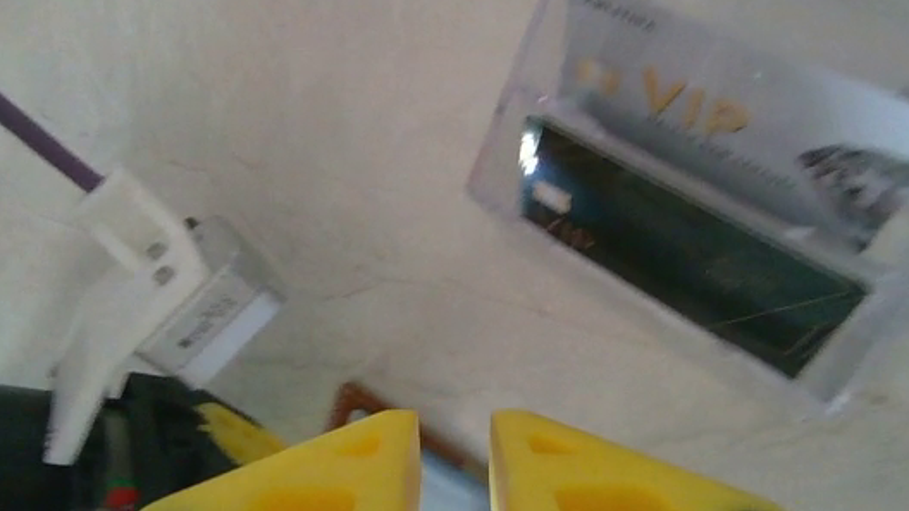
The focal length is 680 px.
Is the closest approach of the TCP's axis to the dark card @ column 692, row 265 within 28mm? No
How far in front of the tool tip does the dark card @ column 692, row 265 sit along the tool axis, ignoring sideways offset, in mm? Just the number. 74
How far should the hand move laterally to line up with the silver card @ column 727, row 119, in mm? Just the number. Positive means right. 63
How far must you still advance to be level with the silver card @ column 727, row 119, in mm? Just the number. 77
